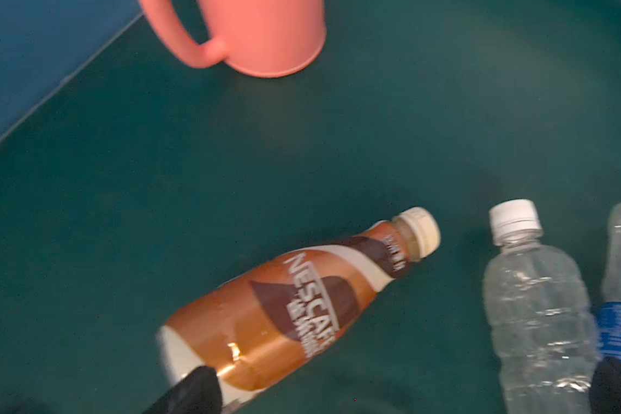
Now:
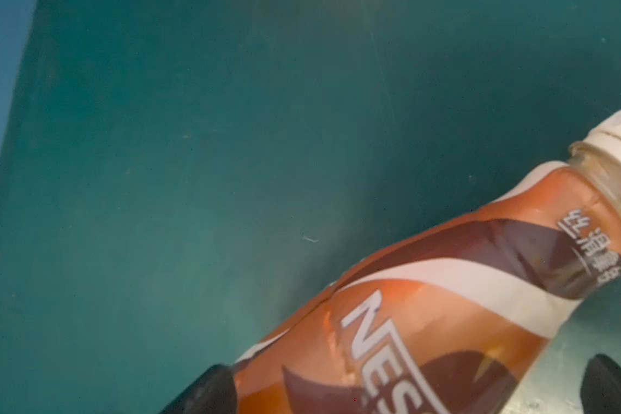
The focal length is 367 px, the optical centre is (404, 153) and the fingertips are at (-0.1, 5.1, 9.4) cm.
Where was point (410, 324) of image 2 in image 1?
[319, 263]
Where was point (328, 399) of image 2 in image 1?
[275, 288]
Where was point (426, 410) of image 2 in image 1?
[319, 296]
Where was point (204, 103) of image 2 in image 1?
[184, 166]
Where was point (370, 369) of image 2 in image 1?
[297, 277]
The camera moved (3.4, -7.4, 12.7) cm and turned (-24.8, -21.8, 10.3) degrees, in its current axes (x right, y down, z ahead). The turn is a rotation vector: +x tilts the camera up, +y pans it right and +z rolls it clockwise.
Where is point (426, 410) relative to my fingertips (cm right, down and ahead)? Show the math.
Match in image 1: (319, 296)
Lens distortion: small
Without the rotation = (319, 296) rotated by (24.8, 21.8, -10.3) degrees = (474, 129)
Shift in y = 129 − 410 = -281 px
Pixels from centre = 129 − 153 = -24 px
Depth = (focal length × move down − pixels from centre × move ahead) / shift = (367 × (-7.4) − (-24) × 12.7) / (-281) = (-2715.8 − (-304.8)) / (-281) = -2411 / (-281) = 8.6 cm
Right of the camera ≈ 0.5 cm
Down from the camera ≈ 5.6 cm
Offset = (right, down, depth) − fingertips = (0.5, 5.6, 8.6) − (-0.1, 5.1, 9.4) = (0.6, 0.5, -0.8) cm
If I closed now, would that point be between the fingertips? yes
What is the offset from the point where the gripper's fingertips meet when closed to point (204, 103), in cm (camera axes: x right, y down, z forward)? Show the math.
Match in image 1: (184, 166)
Lens distortion: small
Without the rotation = (184, 166) rotated by (24.8, 21.8, -10.3) degrees = (330, 33)
Shift in x = 330 − 204 = 126 px
Pixels from centre = 330 − 404 = -74 px
Depth = (focal length × move right − pixels from centre × move ahead) / shift = (367 × 3.4 − (-74) × 12.7) / 126 = (1247.8 − (-939.8)) / 126 = 2187.6 / 126 = 17.4 cm
Right of the camera ≈ -9.5 cm
Down from the camera ≈ -2.2 cm
Offset = (right, down, depth) − fingertips = (-9.5, -2.2, 17.4) − (-0.1, 5.1, 9.4) = (-9.4, -7.3, 8.0) cm
If I closed now, would that point be between the fingertips? no
